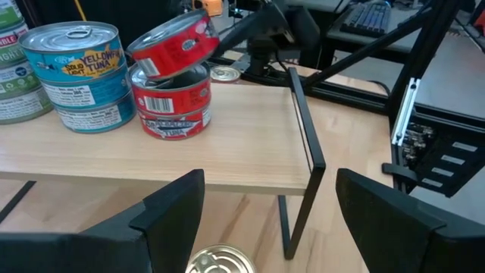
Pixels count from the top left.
Give the depth of the top red tin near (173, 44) relative to the camera. Use inches. 8.1 inches
In its own camera frame, must the tool tip rise or drop to point straight at the top red tin? up
Which way is the top red tin from the gripper, left or right? left
